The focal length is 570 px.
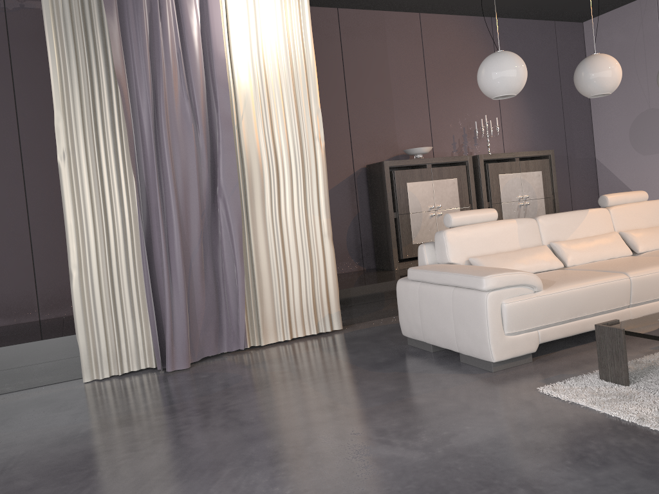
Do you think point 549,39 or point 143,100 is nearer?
point 143,100

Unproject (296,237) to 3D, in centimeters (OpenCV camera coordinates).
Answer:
(-25, 14, 435)

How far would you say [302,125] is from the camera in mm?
4397

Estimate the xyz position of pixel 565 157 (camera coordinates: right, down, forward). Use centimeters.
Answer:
(293, -77, 709)

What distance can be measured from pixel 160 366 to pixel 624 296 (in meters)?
2.97

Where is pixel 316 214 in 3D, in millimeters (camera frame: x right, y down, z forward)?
(-97, -34, 4409)

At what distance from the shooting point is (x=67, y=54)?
12.1ft

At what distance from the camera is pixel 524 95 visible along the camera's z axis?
6.84 m

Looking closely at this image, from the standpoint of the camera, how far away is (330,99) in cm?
577

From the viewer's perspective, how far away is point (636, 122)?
6737 millimetres

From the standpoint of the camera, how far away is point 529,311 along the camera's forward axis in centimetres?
311

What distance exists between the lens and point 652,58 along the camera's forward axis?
6.47 metres

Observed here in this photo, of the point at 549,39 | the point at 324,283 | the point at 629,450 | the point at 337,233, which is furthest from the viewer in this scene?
the point at 549,39

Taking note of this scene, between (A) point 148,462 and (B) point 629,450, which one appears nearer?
(B) point 629,450

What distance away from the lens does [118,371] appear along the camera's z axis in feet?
12.4

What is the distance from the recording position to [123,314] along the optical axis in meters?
3.83

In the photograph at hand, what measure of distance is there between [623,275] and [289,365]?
2.12 meters

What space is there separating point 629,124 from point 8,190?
6621mm

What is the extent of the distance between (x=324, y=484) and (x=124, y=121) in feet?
9.15

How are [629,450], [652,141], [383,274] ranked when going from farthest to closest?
1. [652,141]
2. [383,274]
3. [629,450]

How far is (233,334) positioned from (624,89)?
5591 millimetres

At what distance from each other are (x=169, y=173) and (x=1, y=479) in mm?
2004
